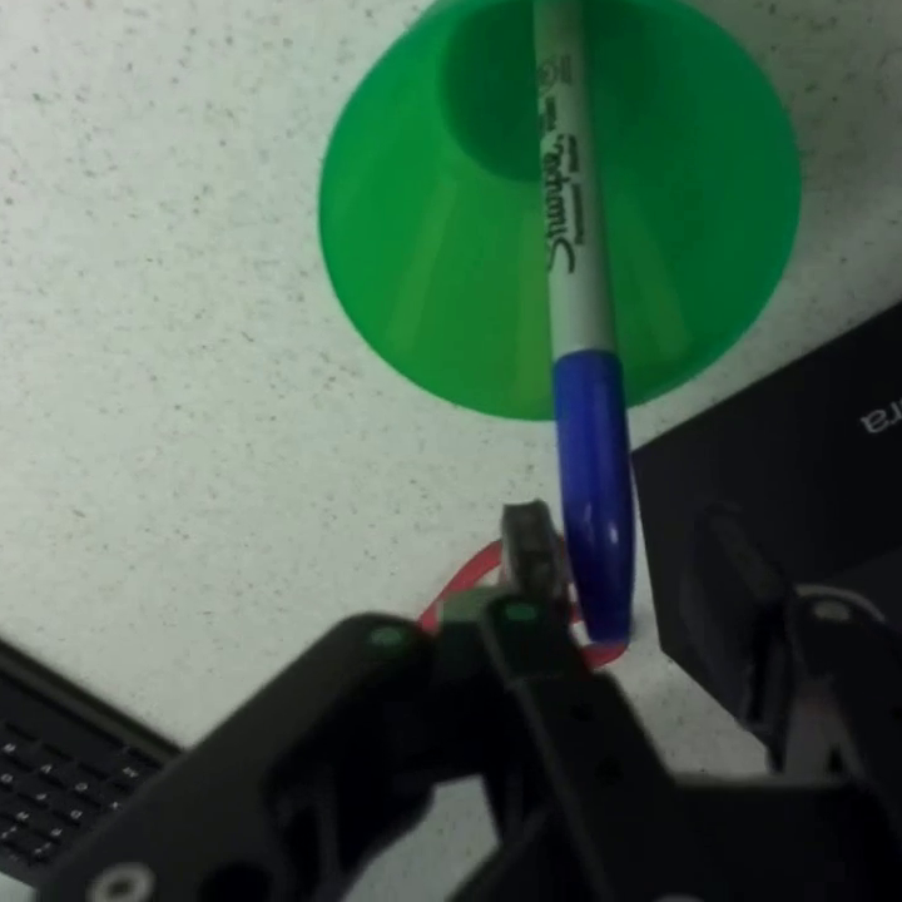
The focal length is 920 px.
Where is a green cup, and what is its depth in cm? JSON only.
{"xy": [429, 173], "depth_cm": 19.8}
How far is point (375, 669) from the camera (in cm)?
11.3
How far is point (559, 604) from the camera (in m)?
0.133
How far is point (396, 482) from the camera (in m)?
0.297
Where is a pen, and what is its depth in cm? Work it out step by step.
Pixel: (590, 402)
Endpoints: (552, 323), (613, 318)
Span in pixels = √((613 − 552)² + (323 − 318)²) = 61 px
Physical span ≈ 1.1 cm
Depth = focal length × physical span ÷ span in pixels = 920 × 1.1 ÷ 61 = 16.6 cm
